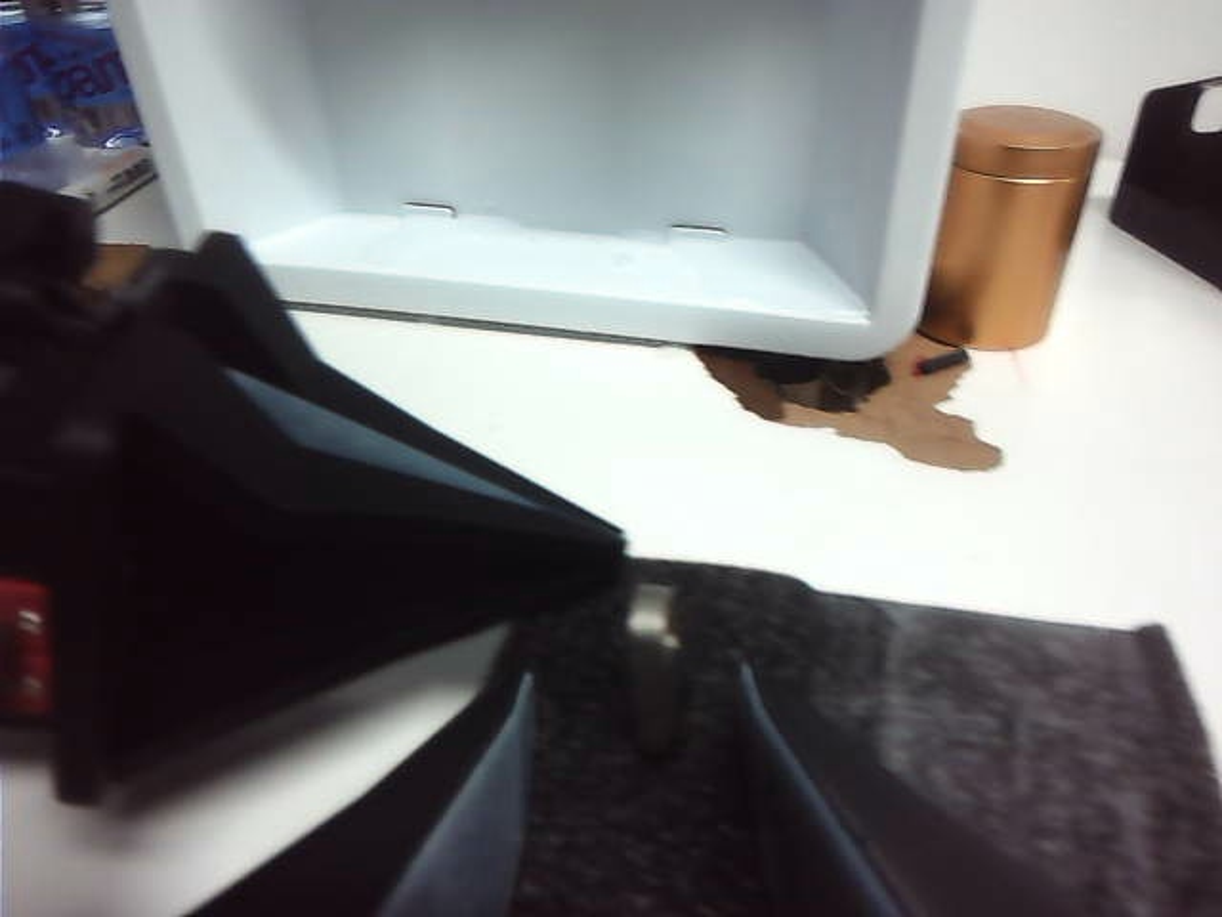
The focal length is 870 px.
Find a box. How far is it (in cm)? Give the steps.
Position in the image: (663, 170)
Edges: (165, 179), (944, 179)
Size in pixels = 944 - 165 = 779 px
Physical size ≈ 24.1 cm
Distance from the camera = focal length · physical size / size in pixels = 870 · 24.1 / 779 = 26.9 cm
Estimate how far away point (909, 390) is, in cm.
25.8
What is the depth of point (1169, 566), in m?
0.199
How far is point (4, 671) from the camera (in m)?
0.107
